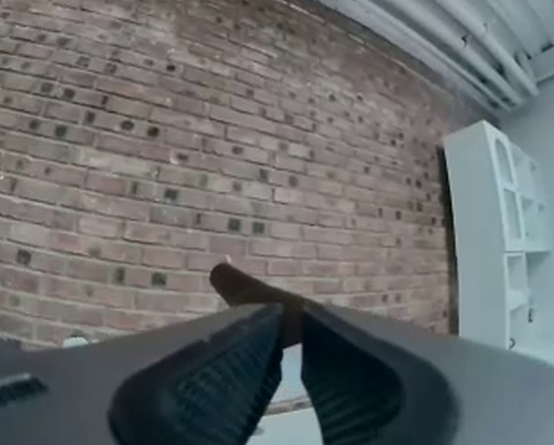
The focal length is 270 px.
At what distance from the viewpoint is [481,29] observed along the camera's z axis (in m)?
1.090

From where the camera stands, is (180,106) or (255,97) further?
(255,97)

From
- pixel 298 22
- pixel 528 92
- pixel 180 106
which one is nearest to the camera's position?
pixel 180 106

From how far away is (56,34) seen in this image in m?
0.598

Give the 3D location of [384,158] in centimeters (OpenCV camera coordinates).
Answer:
(49.7, -28.1, 116.5)

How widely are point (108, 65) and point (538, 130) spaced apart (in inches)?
115.57

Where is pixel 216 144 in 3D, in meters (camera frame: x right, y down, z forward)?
(-0.196, -0.242, 0.822)

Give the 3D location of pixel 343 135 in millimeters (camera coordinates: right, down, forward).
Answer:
(278, -357, 1066)

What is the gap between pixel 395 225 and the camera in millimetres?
1147

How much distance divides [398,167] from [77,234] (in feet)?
4.183

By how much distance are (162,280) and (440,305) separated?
125.8 cm

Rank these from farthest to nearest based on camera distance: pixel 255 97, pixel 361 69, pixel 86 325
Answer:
1. pixel 361 69
2. pixel 255 97
3. pixel 86 325

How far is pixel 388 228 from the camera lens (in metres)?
1.124

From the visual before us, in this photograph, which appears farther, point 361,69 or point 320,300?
point 361,69

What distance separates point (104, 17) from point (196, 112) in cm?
48.6

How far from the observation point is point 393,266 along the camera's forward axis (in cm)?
111.5

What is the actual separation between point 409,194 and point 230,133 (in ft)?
2.922

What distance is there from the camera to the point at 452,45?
4.087 ft

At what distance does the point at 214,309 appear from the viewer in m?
0.782

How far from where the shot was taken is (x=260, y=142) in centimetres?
89.2

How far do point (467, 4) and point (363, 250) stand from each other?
6.167 ft

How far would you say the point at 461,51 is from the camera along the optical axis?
50.27 inches

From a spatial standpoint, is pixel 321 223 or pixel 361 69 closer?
pixel 321 223
